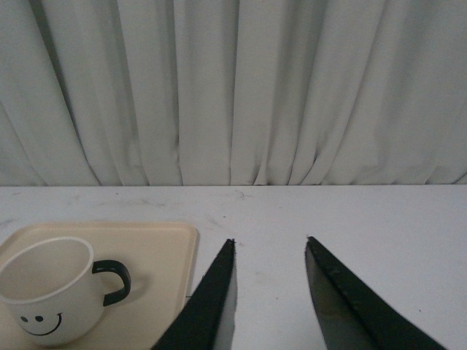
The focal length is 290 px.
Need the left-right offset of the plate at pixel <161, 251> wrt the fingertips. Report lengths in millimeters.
121 mm to the left.
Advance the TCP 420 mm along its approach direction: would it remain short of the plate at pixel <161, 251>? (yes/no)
no
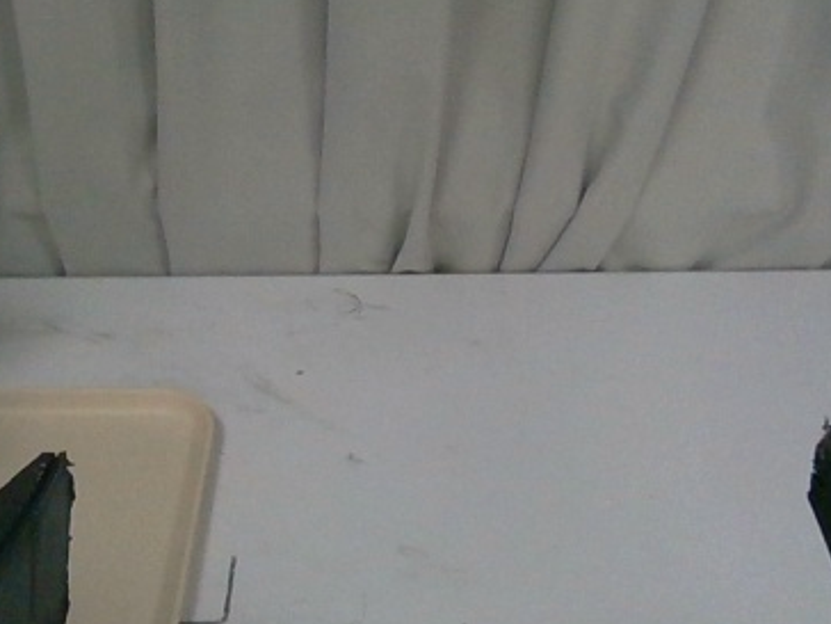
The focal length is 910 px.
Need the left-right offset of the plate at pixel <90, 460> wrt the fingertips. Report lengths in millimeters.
133 mm to the left.
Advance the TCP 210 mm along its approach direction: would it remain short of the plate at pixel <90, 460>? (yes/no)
yes
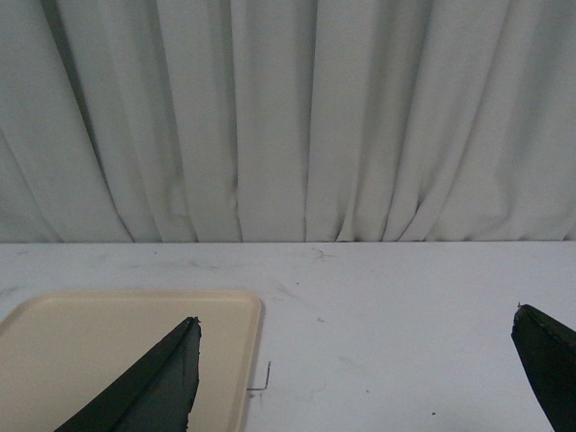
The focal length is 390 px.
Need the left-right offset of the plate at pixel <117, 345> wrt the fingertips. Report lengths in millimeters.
227 mm to the left.
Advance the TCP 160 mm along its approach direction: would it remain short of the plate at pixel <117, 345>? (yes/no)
yes
